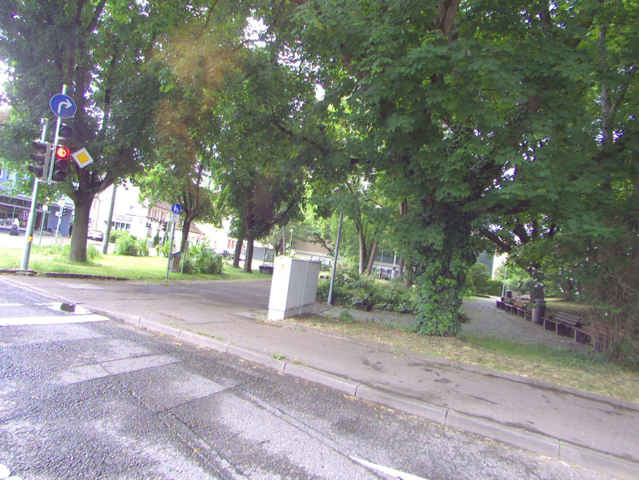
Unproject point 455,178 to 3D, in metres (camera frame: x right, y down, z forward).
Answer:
(2.15, -0.94, 6.31)

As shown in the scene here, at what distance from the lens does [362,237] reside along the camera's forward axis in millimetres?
42409

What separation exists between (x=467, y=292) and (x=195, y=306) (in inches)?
244

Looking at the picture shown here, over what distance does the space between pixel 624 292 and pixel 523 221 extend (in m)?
2.21

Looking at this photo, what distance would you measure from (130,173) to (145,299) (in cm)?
935

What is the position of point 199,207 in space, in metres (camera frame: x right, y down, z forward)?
(-10.02, -2.61, 32.61)

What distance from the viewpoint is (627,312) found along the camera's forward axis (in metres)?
7.87

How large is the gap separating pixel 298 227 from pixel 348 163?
158ft

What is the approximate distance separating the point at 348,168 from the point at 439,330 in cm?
437

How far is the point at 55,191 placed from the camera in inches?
644

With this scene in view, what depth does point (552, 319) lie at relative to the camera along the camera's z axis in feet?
57.5

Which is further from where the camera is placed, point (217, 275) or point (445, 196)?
point (217, 275)

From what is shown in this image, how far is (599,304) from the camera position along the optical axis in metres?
8.00

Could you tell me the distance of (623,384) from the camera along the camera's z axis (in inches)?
254

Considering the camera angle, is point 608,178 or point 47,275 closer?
point 608,178

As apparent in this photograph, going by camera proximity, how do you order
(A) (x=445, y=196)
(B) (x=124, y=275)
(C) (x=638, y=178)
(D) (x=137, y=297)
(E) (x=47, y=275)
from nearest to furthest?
(A) (x=445, y=196) < (C) (x=638, y=178) < (D) (x=137, y=297) < (E) (x=47, y=275) < (B) (x=124, y=275)

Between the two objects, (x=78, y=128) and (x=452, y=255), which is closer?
(x=452, y=255)

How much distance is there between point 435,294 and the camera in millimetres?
8469

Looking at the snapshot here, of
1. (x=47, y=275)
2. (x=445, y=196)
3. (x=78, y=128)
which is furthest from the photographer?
(x=78, y=128)

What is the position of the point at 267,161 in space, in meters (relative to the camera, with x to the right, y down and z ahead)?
(-1.81, -2.63, 13.73)

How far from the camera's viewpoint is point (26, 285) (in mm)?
8745

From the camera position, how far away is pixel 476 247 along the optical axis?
8506 millimetres

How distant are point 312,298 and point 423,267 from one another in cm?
291
